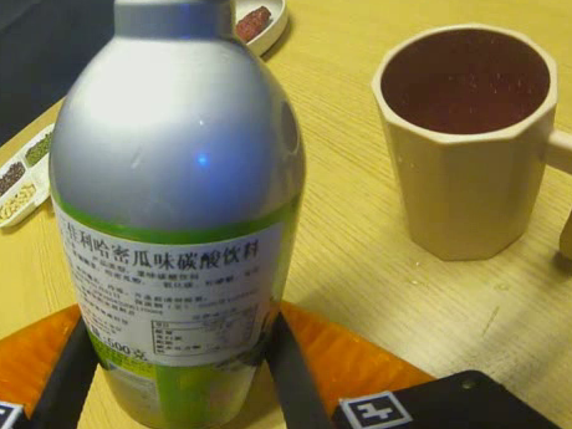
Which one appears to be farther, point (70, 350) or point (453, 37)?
point (453, 37)

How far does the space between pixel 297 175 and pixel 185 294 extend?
4.0 cm

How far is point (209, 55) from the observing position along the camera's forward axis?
7.6cm

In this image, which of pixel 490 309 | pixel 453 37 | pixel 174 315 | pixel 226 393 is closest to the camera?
pixel 174 315

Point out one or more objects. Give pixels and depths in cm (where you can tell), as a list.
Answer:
- orange coaster [9,363]: 9.1 cm
- table [495,332]: 19.2 cm
- cup [466,141]
- bottle [177,184]: 7.4 cm

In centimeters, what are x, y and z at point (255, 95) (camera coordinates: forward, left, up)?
(8.1, 0.6, 2.8)

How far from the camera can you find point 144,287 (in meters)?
0.086

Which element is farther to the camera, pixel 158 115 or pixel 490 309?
pixel 490 309

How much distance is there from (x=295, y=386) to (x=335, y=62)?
350 millimetres

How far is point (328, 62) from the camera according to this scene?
379mm

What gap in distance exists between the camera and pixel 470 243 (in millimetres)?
202

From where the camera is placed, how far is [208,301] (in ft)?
0.304

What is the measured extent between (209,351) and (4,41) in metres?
0.718

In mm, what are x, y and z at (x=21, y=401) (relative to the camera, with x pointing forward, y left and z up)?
(77, 60, -58)

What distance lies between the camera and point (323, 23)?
0.433m

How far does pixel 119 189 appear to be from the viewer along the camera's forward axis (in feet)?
0.238

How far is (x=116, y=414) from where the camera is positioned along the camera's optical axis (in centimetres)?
21.8

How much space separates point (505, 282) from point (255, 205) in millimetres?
189
